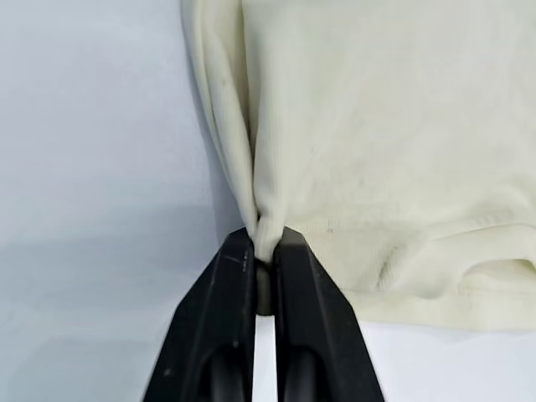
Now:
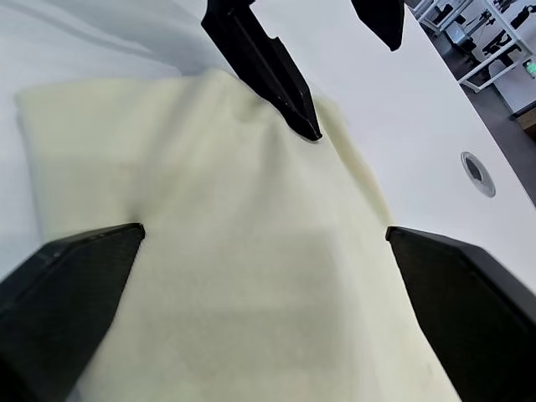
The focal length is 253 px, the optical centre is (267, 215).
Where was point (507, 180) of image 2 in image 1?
out of view
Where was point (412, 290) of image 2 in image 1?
on the gripper
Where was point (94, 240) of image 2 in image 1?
on the gripper
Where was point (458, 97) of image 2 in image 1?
out of view
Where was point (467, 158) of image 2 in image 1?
out of view
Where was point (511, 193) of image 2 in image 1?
out of view
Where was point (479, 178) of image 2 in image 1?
out of view
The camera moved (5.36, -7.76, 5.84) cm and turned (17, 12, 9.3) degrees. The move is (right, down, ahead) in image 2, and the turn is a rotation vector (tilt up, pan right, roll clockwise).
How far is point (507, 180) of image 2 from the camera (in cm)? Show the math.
In image 1: out of view, so can't triangulate
Estimated depth ~ 33.1 cm
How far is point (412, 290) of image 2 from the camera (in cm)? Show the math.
In image 1: it moves with the camera, so can't triangulate
Estimated depth ~ 8.3 cm
